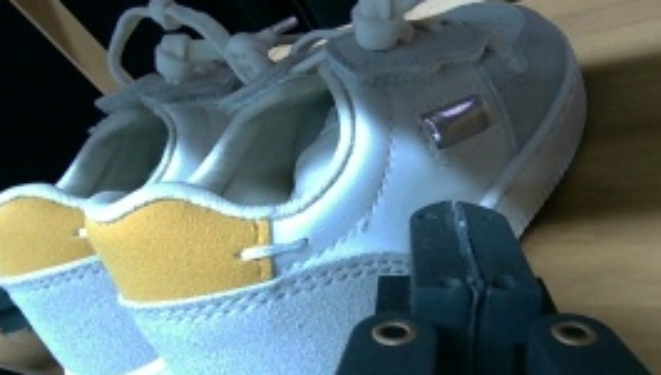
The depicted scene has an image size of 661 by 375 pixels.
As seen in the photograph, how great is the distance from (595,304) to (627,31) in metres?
0.116

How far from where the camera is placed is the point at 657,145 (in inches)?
5.38

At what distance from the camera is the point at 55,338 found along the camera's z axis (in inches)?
6.29

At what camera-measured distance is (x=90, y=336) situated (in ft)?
0.521

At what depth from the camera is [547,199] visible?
14.4 centimetres

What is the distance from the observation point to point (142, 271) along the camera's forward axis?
0.421 ft

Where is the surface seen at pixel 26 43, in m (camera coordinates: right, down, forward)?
(-0.541, -0.258, 1.064)

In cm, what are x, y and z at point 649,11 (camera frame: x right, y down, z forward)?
(11.5, -6.4, 18.3)

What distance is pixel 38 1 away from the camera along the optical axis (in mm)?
351

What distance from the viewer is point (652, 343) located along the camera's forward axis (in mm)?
100

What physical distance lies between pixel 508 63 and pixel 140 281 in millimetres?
108

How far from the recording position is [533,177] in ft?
0.431

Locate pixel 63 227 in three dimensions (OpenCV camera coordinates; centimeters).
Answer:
(-6.7, 1.0, 14.7)

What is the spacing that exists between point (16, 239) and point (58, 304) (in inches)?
0.78

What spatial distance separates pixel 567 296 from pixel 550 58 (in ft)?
0.228

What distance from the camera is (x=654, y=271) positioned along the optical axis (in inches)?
4.38

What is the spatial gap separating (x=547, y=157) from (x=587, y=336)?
0.262ft
